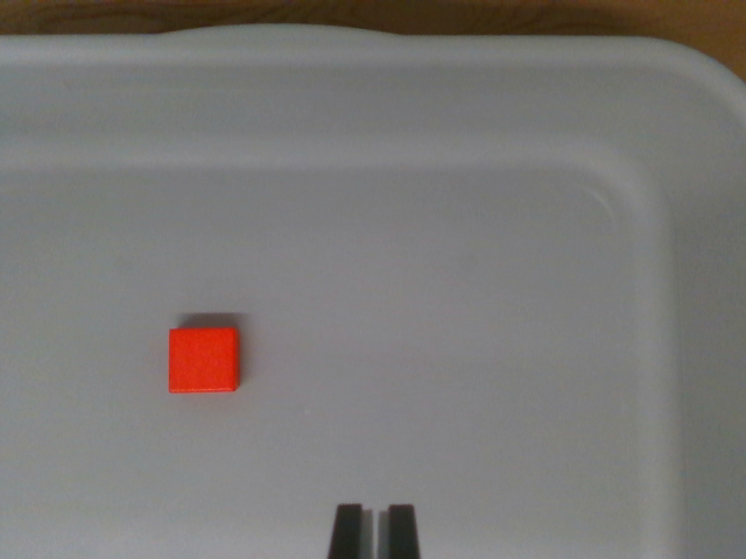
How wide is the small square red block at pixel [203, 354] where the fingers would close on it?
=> about 4.6 cm
